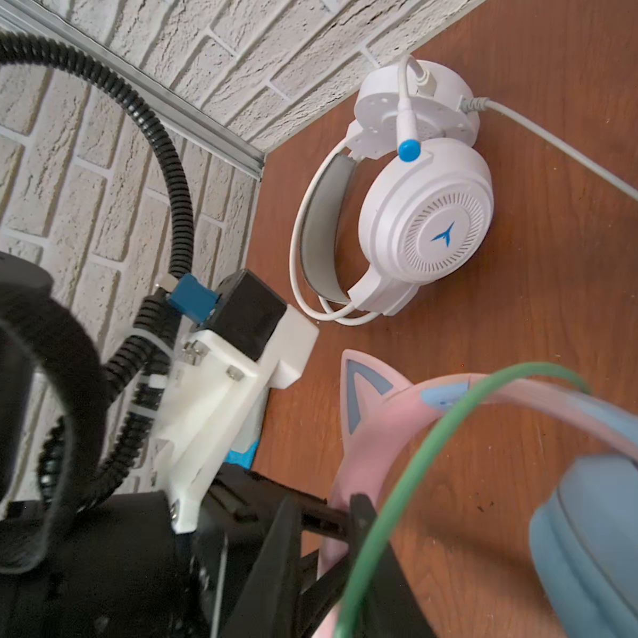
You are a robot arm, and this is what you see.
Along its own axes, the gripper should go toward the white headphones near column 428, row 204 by 0.07 metres to the right and 0.04 metres up.
